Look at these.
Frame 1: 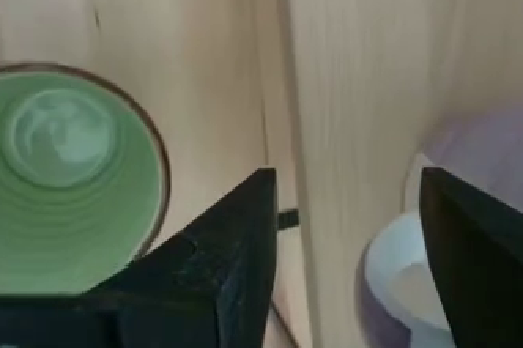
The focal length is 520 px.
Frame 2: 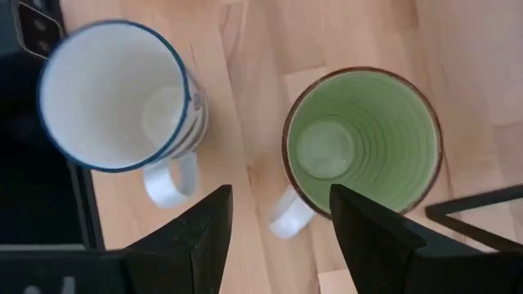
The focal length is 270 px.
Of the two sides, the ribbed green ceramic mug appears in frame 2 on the right.
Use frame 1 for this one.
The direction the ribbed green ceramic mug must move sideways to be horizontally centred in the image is right.
